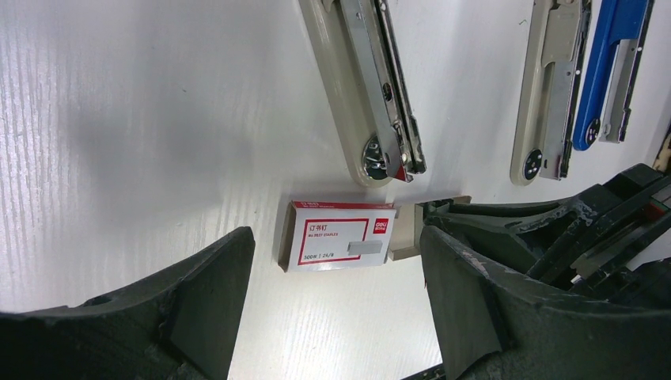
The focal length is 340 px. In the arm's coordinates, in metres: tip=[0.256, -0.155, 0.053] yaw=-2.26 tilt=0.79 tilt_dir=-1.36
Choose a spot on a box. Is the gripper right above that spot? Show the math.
Box: pixel (336, 233)
Where the gripper would land: (301, 210)
Error right in the picture ≈ 0.021 m
Error up in the picture ≈ -0.018 m
Picture right, in the arm's axes = (cos(yaw), sin(yaw)) = (cos(-2.26), sin(-2.26)) = (-0.636, -0.772)
Picture up, in the arm's axes = (-sin(yaw), cos(yaw)) = (0.772, -0.636)
Move = error right × picture right + error up × picture up = 0.021 × (-0.636, -0.772) + (-0.018) × (0.772, -0.636) = (-0.027, -0.005) m
Target = tip + move = (0.256, -0.155) + (-0.027, -0.005) = (0.229, -0.160) m
Distance to move = √((-0.027)² + (-0.005)²) = 0.027 m
Lined up (within 0.02 m)? 0.027 ≥ 0.02, so no
